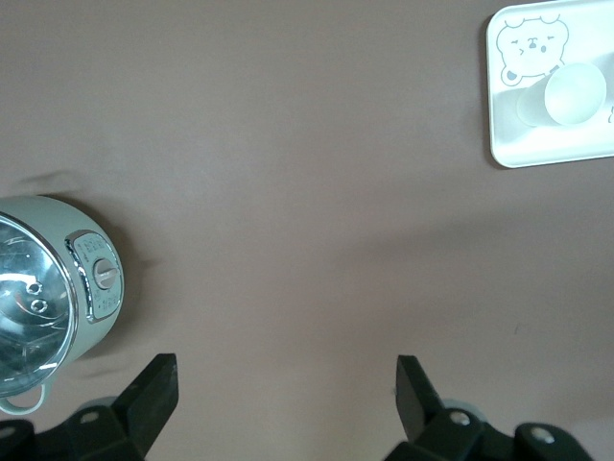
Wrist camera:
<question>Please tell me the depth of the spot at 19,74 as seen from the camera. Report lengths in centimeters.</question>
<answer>52.5</answer>
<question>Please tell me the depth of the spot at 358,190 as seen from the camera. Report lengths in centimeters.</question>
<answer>55.7</answer>
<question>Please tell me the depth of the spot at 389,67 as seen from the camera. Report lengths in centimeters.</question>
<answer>53.1</answer>
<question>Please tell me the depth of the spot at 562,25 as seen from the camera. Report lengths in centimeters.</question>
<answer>52.4</answer>
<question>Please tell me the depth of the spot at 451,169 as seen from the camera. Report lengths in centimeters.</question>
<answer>55.4</answer>
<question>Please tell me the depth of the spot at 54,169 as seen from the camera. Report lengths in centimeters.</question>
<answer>54.7</answer>
